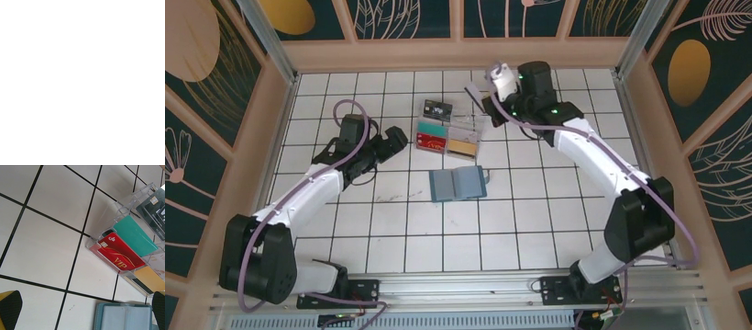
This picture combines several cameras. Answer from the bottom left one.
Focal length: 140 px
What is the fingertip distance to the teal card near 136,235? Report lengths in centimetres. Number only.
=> 15.7
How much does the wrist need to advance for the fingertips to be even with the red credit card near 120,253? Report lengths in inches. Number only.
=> 5.3
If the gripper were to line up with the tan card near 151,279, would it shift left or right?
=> right
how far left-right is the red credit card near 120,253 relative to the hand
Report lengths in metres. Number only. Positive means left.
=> -0.058
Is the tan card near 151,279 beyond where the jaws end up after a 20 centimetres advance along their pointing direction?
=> No.
